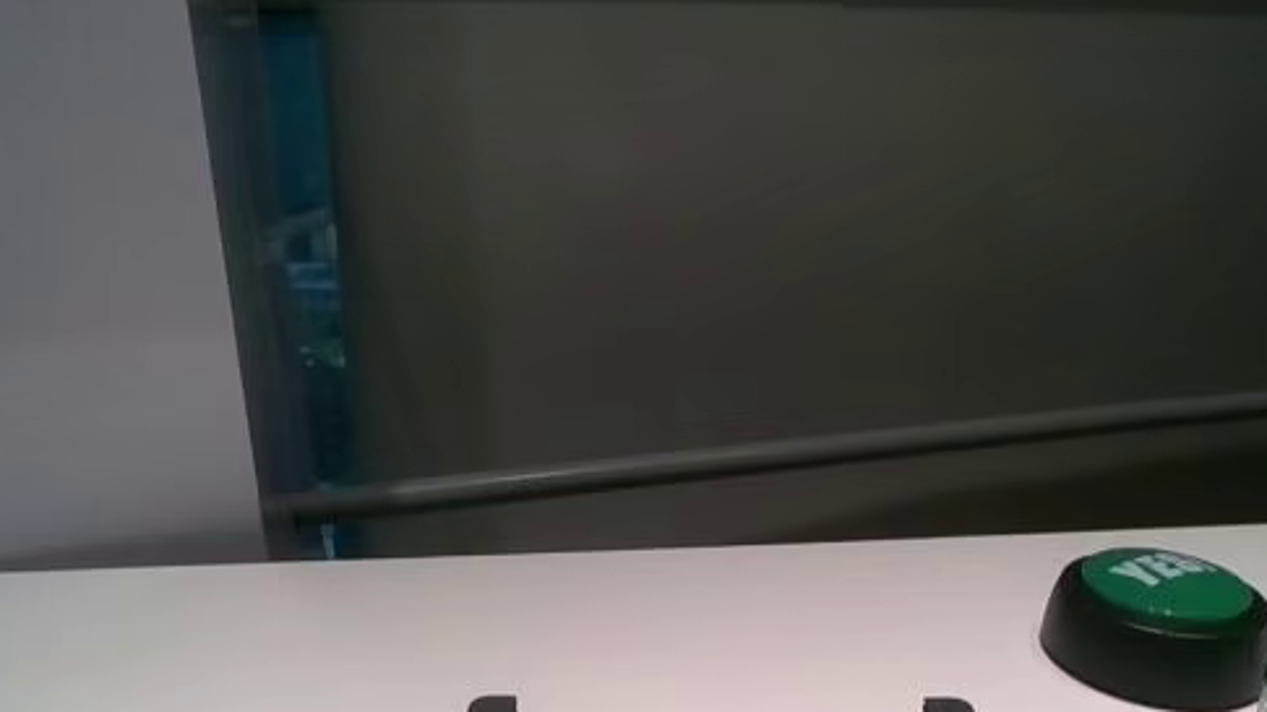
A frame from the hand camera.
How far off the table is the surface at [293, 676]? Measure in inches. 0.0 inches
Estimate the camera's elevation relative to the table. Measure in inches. 8.5 inches
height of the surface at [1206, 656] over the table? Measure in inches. 0.9 inches
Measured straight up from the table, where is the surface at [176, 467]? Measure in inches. 1.7 inches
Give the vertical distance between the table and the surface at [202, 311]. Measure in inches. 4.9 inches
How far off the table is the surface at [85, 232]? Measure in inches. 6.5 inches
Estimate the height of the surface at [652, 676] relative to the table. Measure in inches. 0.0 inches
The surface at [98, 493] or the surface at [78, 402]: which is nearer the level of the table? the surface at [98, 493]
